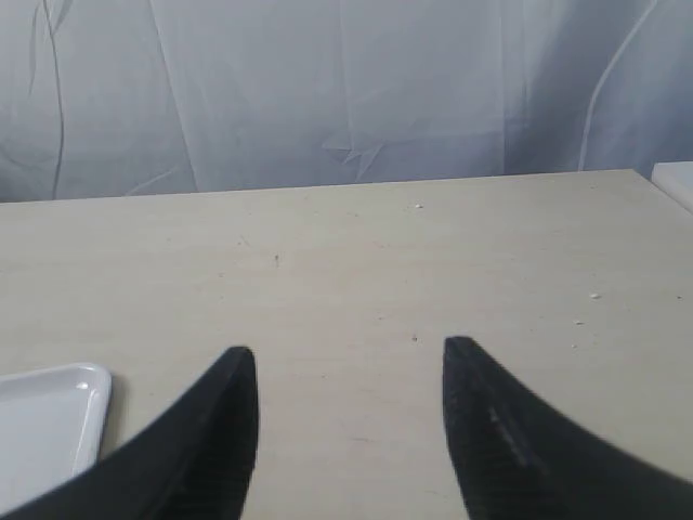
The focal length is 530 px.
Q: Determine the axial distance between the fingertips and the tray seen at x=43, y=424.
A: 0.196 m
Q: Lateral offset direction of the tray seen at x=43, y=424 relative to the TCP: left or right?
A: left
